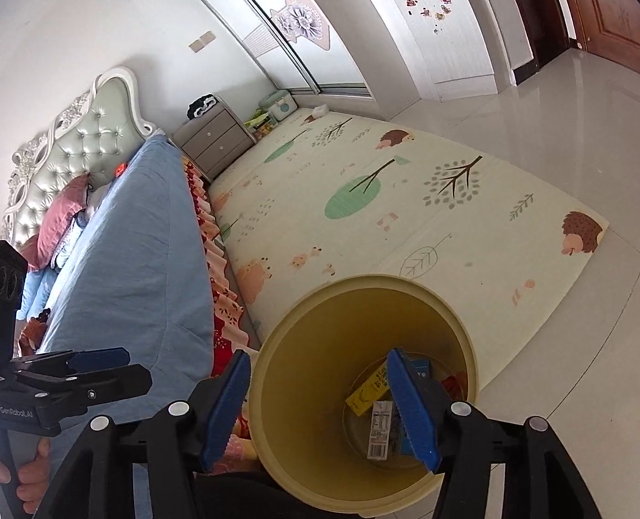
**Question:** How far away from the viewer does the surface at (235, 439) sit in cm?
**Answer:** 27.2cm

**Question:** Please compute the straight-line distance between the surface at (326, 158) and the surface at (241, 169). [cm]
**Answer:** 70.2cm

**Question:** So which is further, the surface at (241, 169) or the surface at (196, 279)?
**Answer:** the surface at (241, 169)

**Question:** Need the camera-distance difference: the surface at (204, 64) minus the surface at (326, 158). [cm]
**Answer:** 46.4cm

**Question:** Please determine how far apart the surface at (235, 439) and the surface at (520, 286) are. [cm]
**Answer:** 57.8cm

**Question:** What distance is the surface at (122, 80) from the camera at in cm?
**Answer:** 132.4cm

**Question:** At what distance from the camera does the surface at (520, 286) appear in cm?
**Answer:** 48.1cm

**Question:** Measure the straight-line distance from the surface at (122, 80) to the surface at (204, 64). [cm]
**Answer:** 62.2cm

